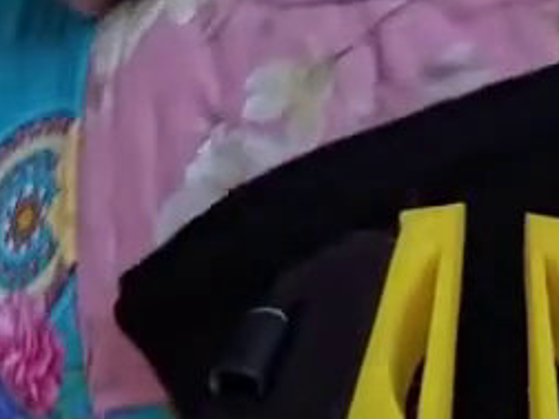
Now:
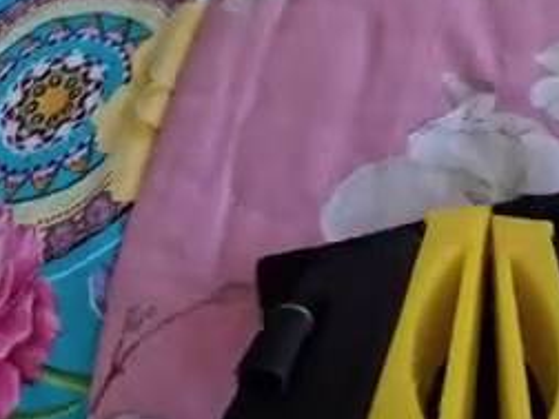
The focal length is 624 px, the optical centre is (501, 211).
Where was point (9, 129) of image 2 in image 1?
[10, 245]
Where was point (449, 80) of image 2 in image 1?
[199, 124]
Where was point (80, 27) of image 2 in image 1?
[26, 167]
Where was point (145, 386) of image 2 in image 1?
[104, 361]
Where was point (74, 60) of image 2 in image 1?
[29, 189]
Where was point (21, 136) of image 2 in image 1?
[16, 246]
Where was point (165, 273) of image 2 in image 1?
[96, 297]
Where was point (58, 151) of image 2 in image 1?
[36, 247]
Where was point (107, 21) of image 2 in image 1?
[37, 157]
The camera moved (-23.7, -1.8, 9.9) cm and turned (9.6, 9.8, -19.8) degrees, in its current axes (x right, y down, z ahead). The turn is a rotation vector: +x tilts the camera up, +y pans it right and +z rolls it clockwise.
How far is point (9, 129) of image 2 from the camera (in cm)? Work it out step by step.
In image 1: (10, 245)
Lens distortion: too large to triangulate
Depth ≈ 27.7 cm
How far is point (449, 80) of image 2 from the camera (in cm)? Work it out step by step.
In image 1: (199, 124)
Lens distortion: too large to triangulate
Depth ≈ 28.4 cm
